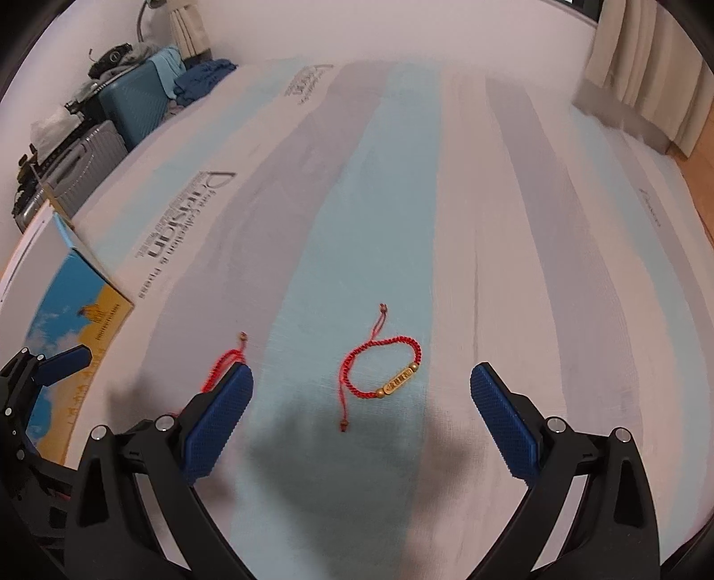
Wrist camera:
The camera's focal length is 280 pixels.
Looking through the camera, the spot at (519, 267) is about 296 millimeters away.
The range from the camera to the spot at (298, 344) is 242 millimeters.
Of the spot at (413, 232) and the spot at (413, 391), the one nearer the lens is the spot at (413, 391).
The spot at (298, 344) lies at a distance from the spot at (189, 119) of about 789 millimeters.
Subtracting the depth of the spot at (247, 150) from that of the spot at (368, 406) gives -232 millimeters.
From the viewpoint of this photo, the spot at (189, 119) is 571 millimeters away.
